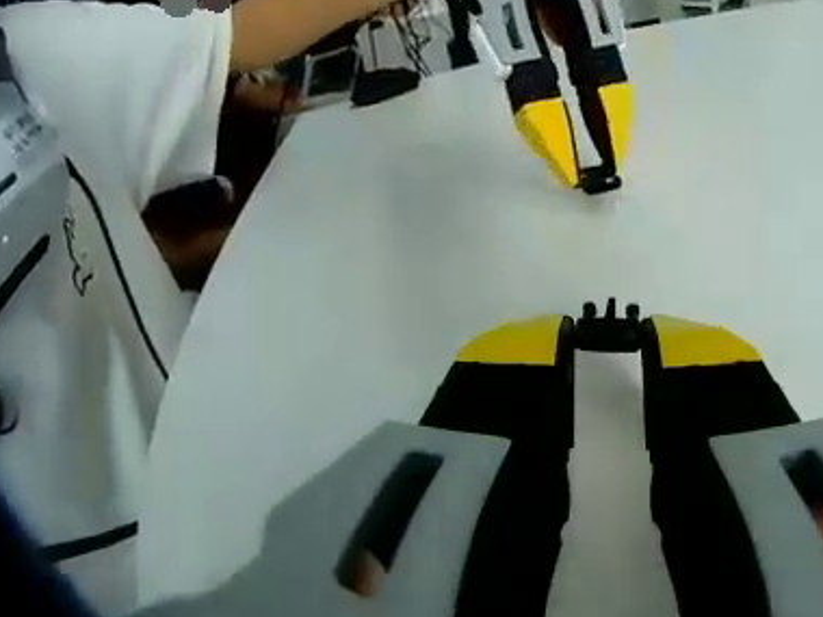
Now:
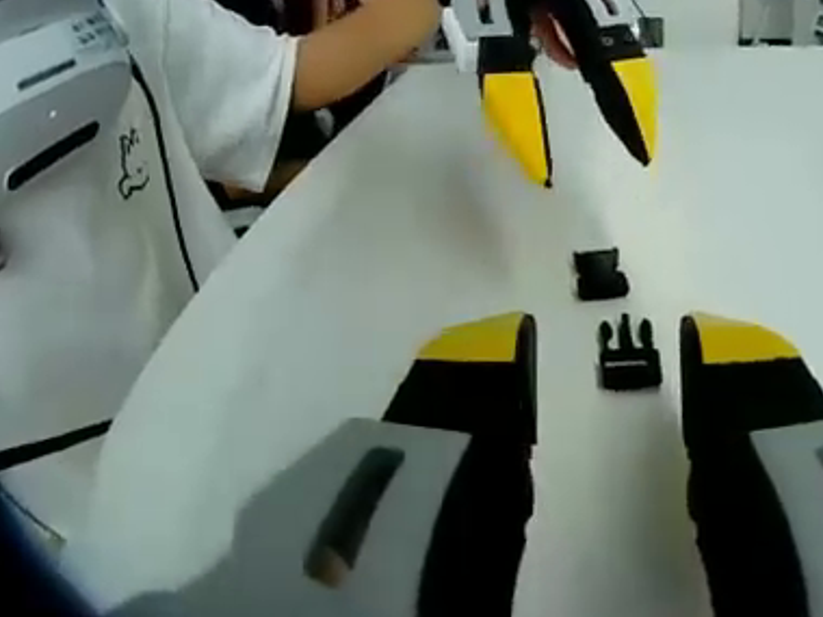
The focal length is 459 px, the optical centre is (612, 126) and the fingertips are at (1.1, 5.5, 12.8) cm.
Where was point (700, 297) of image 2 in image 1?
[660, 294]
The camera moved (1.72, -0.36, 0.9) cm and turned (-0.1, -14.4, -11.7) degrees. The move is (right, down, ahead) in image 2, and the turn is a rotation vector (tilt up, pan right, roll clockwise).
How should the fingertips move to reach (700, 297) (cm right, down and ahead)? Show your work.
Match in image 1: (660, 294)
Lens distortion: too large to triangulate
Depth by eye ≈ 17.5 cm
Right of the camera ≈ 3.6 cm
Down from the camera ≈ 7.0 cm
From the fingertips = (right, down, depth) − fingertips = (3.6, 7.0, 17.5) − (1.1, 5.5, 12.8) = (2.5, 1.5, 4.7) cm
Would closing now pinch that exact spot? no
